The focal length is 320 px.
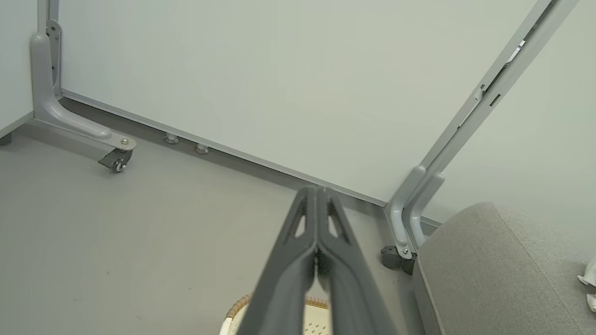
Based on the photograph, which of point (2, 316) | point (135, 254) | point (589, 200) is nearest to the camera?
point (2, 316)

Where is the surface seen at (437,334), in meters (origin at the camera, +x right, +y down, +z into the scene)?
(0.279, 0.333, 0.609)

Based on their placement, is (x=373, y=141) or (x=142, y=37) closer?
(x=142, y=37)

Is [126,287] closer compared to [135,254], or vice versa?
[126,287]

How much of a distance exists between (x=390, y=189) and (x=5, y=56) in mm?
928

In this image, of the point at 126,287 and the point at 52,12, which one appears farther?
the point at 52,12

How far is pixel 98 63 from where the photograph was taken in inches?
29.77

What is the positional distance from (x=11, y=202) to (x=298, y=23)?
67.6 centimetres

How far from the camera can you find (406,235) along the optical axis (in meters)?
0.923

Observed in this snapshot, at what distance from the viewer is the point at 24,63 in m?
0.605

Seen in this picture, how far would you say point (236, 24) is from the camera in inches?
27.92

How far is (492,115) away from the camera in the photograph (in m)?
0.822

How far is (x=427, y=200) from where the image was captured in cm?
95.4

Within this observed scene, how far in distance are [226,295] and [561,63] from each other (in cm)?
93.7

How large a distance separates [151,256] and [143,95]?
1.336 feet

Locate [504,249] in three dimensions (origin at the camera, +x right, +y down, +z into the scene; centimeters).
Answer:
(37.9, 15.1, 56.3)

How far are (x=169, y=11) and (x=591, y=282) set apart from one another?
915mm

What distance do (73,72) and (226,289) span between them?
63.2cm

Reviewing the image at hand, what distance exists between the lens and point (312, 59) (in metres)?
0.750

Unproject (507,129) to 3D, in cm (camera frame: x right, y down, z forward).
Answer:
(56.7, -10.3, 84.2)

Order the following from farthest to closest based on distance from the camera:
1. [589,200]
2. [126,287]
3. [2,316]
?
[589,200]
[126,287]
[2,316]

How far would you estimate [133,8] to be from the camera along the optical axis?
69.2 centimetres

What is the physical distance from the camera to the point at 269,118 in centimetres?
83.0
